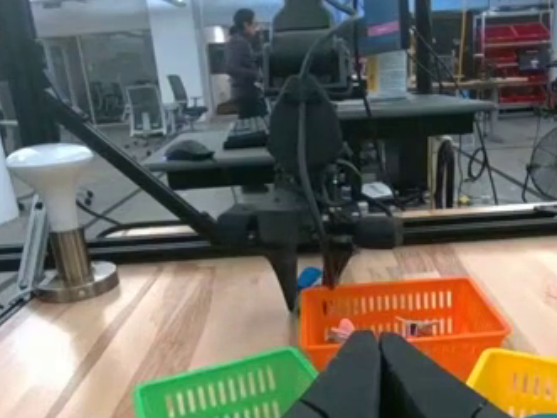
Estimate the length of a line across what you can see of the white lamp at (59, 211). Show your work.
Real size ≈ 17.8 cm
Edge pixels: (47, 146), (77, 298)
Size in the image = sqrt((77 - 47)^2 + (298 - 146)^2) = 155 px
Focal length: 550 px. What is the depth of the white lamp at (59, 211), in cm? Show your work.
Depth = focal length * real size / size in the image = 550 * 17.8 / 155 = 63.2 cm
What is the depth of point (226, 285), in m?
0.665
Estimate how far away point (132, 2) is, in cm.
392.3
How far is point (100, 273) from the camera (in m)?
0.684
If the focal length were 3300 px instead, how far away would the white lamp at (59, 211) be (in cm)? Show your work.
Depth = focal length * real size / size in the image = 3300 * 17.8 / 155 = 379.0 cm
